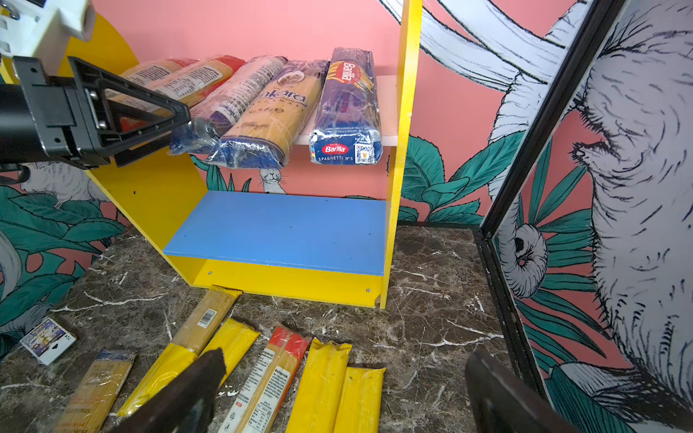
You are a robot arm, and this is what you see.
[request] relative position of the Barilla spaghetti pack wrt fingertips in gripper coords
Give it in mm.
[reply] 2 millimetres to the right, then 80 millimetres up, then 220 millimetres forward
